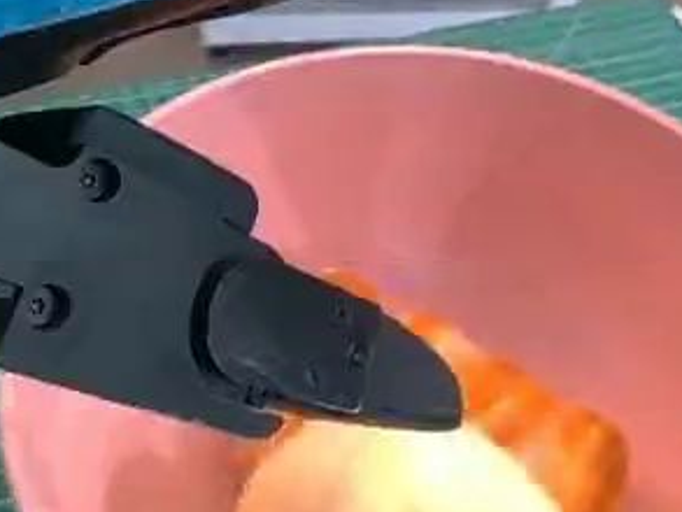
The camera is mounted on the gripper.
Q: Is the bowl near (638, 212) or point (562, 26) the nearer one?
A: bowl near (638, 212)
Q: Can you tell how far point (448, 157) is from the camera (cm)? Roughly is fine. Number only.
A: 29
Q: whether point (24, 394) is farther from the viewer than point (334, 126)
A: no
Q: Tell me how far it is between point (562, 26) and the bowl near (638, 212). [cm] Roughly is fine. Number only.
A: 21
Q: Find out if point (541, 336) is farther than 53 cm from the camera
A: no
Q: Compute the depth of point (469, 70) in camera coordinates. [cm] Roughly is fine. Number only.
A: 28
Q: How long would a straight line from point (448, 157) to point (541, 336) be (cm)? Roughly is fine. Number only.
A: 7
